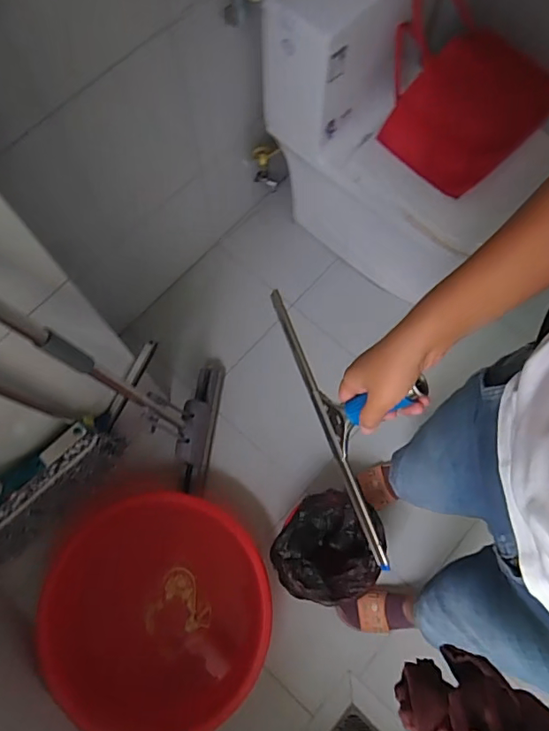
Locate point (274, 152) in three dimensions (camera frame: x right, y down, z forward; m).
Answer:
(0.000, -0.624, 1.464)

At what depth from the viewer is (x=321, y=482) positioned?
4.249ft

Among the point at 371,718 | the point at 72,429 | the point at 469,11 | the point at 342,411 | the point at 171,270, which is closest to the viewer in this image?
the point at 342,411

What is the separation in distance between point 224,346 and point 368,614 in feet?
2.869

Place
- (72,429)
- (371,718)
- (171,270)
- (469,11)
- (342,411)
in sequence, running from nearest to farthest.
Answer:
1. (342,411)
2. (72,429)
3. (469,11)
4. (371,718)
5. (171,270)

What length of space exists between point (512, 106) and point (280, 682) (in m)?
1.493

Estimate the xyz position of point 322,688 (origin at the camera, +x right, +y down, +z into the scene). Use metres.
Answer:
(0.124, 0.838, 1.296)

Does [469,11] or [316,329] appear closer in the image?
[469,11]

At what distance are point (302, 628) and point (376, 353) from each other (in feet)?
3.547

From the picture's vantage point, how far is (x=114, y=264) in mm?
1437

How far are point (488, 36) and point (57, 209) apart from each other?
1059 millimetres

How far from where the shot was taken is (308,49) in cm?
102.4

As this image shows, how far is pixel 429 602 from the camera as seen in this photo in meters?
0.817

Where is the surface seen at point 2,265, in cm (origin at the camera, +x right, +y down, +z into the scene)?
(-35.1, -12.9, 64.2)

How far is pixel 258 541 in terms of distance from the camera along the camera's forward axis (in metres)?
1.296

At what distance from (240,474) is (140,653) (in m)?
0.528

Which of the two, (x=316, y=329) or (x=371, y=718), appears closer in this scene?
(x=371, y=718)

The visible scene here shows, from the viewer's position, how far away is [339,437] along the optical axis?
1.873 ft

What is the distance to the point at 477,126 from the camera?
1097mm

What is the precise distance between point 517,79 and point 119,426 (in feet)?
3.918

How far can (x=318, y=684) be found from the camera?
4.257 feet

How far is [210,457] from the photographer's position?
1.458m

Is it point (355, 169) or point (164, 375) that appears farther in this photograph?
point (164, 375)
